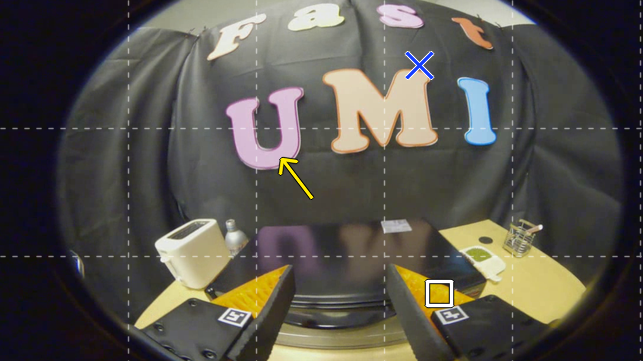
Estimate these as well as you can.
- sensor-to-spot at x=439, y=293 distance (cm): 7.9
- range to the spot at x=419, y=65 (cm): 51.0
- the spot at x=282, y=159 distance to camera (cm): 65.4
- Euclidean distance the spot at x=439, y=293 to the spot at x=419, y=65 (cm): 75.4
